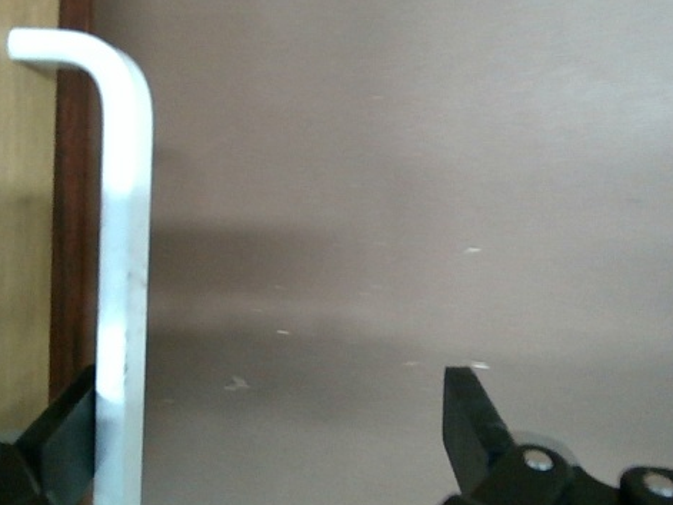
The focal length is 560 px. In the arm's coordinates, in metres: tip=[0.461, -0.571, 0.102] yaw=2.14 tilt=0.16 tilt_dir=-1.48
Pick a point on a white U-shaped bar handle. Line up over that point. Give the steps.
White U-shaped bar handle: pixel (49, 47)
Spot straight below the gripper: (328, 310)
Error right in the picture ≈ -0.046 m
Error up in the picture ≈ 0.097 m
Picture right, in the arm's axes = (cos(yaw), sin(yaw)) = (cos(2.14), sin(2.14)) = (-0.539, 0.842)
Picture up, in the arm's axes = (-sin(yaw), cos(yaw)) = (-0.842, -0.539)
Move = error right × picture right + error up × picture up = -0.046 × (-0.539, 0.842) + 0.097 × (-0.842, -0.539) = (-0.057, -0.091) m
Target = tip + move = (0.461, -0.571) + (-0.057, -0.091) = (0.404, -0.662) m
Length of the move = √((-0.057)² + (-0.091)²) = 0.107 m
Lined up before moving (within 0.02 m)? 0.107 ≥ 0.02, so no
